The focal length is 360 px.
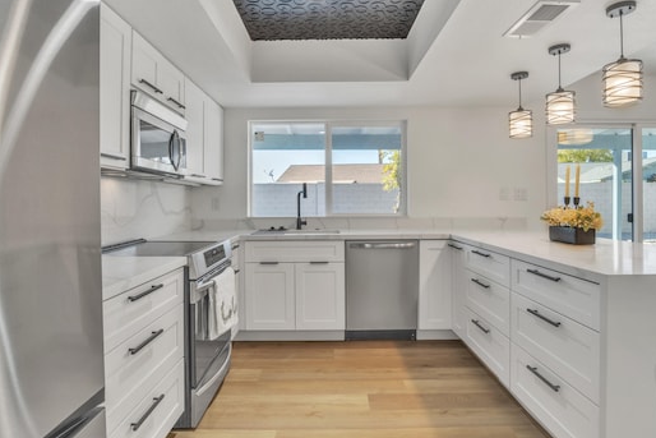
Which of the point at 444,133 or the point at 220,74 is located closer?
the point at 220,74

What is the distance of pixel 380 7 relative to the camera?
2336mm

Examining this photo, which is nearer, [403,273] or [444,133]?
[403,273]

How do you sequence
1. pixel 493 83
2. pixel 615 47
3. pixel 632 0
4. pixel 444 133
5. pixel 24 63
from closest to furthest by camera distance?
pixel 24 63 → pixel 632 0 → pixel 615 47 → pixel 493 83 → pixel 444 133

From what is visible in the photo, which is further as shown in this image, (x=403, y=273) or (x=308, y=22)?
(x=403, y=273)

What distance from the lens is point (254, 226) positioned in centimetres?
354

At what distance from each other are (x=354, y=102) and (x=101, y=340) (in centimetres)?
288

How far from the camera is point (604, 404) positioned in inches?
52.9

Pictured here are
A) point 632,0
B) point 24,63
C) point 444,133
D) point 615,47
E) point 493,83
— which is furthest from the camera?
point 444,133

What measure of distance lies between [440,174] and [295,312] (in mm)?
1912

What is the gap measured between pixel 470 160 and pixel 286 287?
2.16m

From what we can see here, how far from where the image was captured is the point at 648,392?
4.37 ft

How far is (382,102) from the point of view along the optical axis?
335cm

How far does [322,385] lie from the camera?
2331 millimetres

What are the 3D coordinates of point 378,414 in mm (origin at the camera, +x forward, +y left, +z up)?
(2016, -273, -1053)

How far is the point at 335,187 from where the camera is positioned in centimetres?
363

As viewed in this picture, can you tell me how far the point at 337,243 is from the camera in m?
2.96

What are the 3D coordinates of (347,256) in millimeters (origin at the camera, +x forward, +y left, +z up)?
(2971, -161, -296)

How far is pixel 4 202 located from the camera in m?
0.67

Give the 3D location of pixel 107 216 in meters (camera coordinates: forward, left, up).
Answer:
(2.13, 1.31, 0.02)

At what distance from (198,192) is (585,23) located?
3184mm

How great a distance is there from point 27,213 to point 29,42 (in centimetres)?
34

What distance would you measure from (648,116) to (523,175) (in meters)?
1.36
